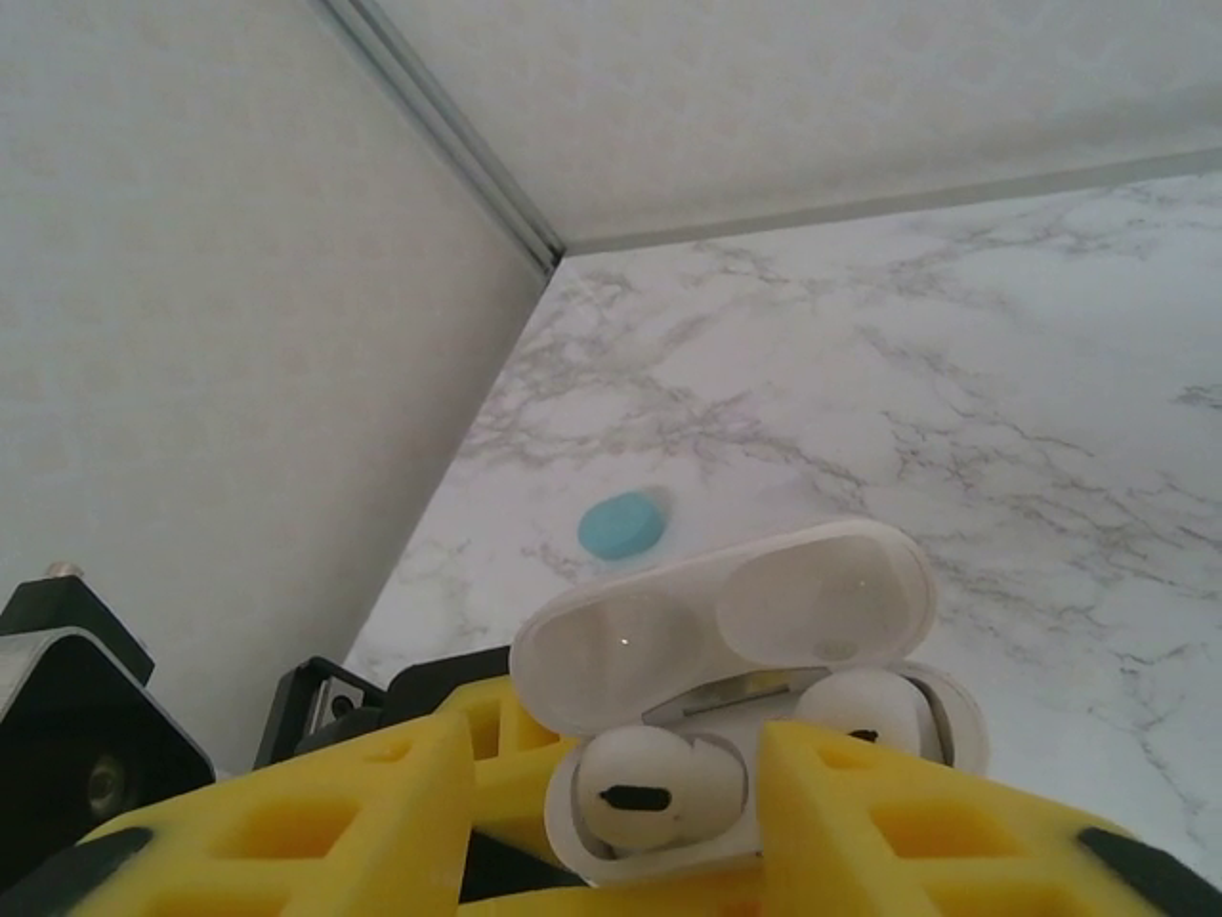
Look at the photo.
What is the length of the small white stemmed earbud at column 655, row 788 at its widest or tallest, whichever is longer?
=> 2 cm
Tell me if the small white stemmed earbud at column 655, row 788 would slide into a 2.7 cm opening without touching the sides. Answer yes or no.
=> yes
